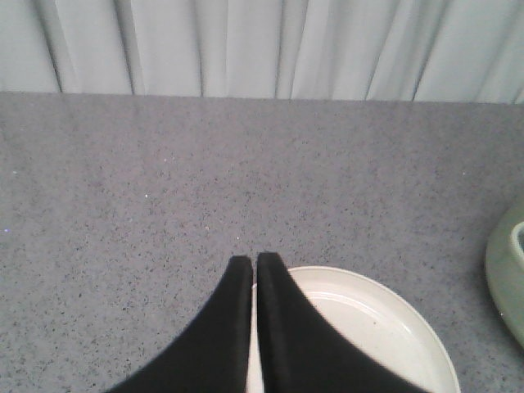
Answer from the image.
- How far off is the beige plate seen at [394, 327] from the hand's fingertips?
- 29.9 cm.
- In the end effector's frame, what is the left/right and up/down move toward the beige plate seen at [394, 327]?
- 13.1 cm right, then 19.0 cm down.
